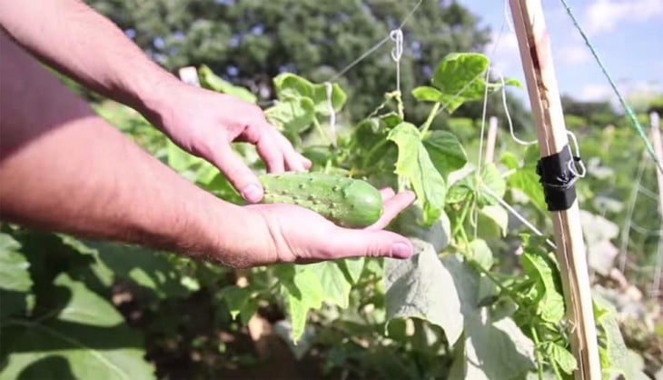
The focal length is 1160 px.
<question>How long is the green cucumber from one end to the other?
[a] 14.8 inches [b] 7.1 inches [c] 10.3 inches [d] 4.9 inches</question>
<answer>[d] 4.9 inches</answer>
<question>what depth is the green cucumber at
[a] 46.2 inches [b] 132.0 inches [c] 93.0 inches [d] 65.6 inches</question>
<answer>[a] 46.2 inches</answer>
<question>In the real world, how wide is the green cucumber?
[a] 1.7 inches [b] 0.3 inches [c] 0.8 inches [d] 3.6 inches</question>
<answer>[a] 1.7 inches</answer>
